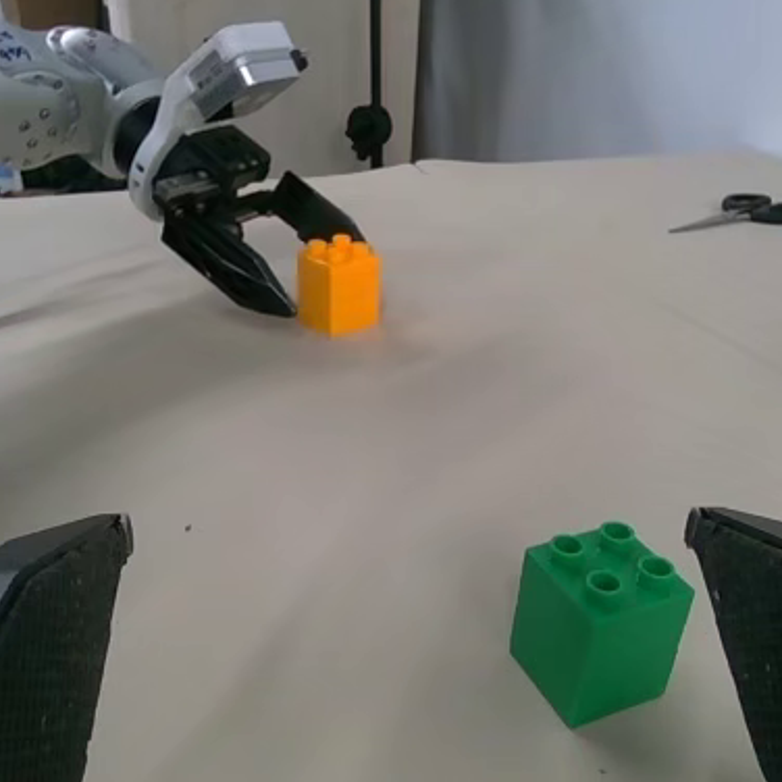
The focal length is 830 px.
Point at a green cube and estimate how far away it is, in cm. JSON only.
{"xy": [602, 618], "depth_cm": 20.1}
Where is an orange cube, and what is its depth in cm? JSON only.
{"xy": [337, 285], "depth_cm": 41.9}
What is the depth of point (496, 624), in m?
0.246
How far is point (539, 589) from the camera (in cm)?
21.8
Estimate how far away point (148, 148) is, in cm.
40.6
